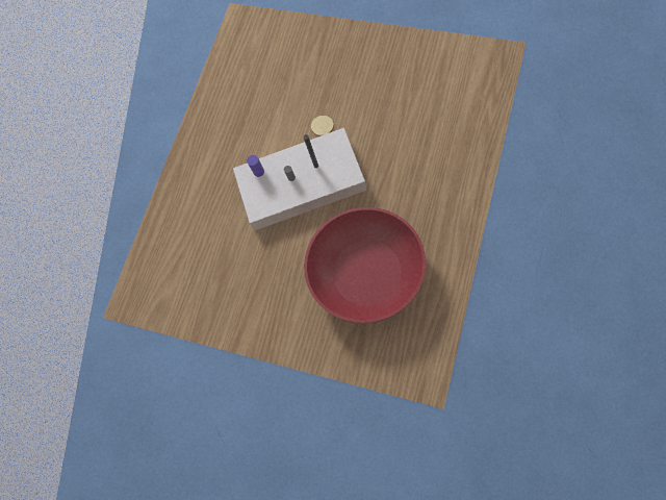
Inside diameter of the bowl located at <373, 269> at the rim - 93 mm
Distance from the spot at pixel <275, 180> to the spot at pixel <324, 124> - 76 mm
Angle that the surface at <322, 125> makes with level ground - 0°
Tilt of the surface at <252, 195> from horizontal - 0°
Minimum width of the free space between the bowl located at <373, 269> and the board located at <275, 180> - 26 mm
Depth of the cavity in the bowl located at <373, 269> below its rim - 23 mm
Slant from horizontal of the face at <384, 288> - 0°
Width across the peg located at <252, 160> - 10 mm
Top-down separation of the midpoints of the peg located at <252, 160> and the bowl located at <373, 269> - 132 mm
